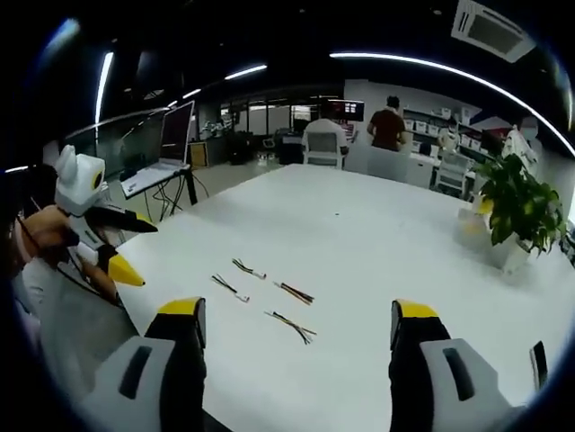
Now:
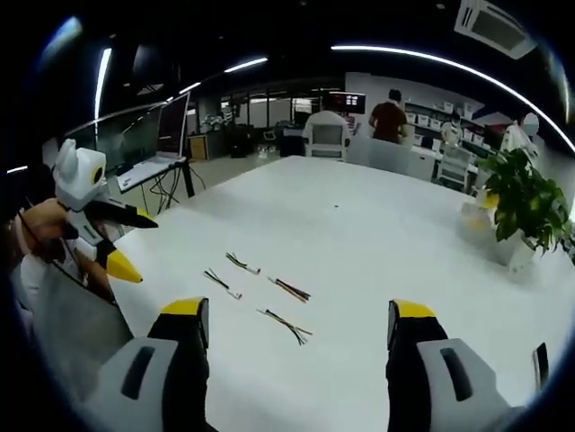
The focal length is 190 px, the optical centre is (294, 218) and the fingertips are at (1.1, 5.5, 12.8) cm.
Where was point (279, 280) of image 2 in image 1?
[285, 285]
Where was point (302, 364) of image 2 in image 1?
[305, 365]
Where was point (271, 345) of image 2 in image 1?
[278, 345]
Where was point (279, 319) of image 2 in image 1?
[286, 321]
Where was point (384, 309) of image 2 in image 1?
[387, 309]
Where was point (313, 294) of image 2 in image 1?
[315, 297]
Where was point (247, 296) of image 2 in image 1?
[254, 299]
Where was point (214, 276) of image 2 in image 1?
[221, 281]
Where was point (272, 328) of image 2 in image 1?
[279, 329]
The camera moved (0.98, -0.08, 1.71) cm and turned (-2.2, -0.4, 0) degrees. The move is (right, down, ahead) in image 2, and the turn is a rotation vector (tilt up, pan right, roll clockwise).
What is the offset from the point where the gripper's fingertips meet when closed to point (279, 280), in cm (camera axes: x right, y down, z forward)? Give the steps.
Same point in image 1: (285, 285)
Lens distortion: small
Corrected for the turn = (285, 285) rotated by (2.2, 0.4, 0) degrees = (286, 277)
Shift in x = 286 - 279 = 7 px, too small to triangulate
Estimated depth ≈ 32.3 cm
Right of the camera ≈ -2.5 cm
Down from the camera ≈ 11.0 cm
Offset = (right, down, depth) - fingertips = (-2.5, 11.0, 32.3) - (1.1, 5.5, 12.8) = (-3.6, 5.5, 19.5) cm
Is that point where the fingertips would close? no
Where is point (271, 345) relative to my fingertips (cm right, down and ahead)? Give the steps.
Same point in image 1: (278, 345)
Lens distortion: noticeable, but triangulation still works here
Corrected for the turn = (278, 345) rotated by (2.2, 0.4, 0) degrees = (280, 335)
Shift in y = 335 - 345 = -10 px
Pixels from centre = 335 - 218 = 117 px
Depth = (focal length · move down - pixels from centre · move ahead) / shift = (190 · (-0.08) - 117 · 1.71) / (-10) = (-15.2 - 200.07) / (-10) = -215.27 / (-10) = 21.5 cm
Right of the camera ≈ -3.0 cm
Down from the camera ≈ 17.2 cm
Offset = (right, down, depth) - fingertips = (-3.0, 17.2, 21.5) - (1.1, 5.5, 12.8) = (-4.1, 11.7, 8.7) cm
Is that point where the fingertips would close? no
